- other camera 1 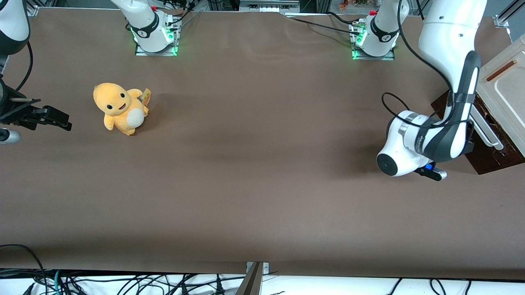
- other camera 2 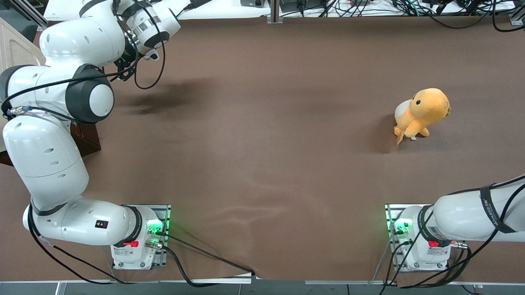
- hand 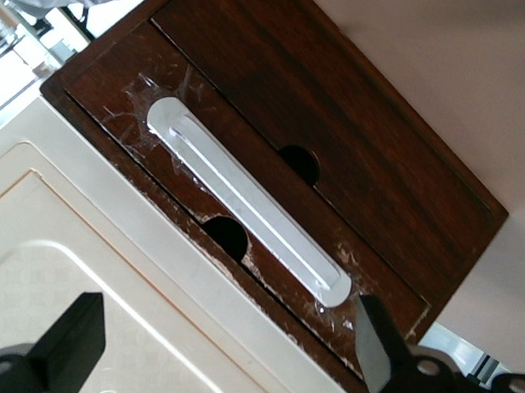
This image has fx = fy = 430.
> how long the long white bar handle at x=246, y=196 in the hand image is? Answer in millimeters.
210 mm
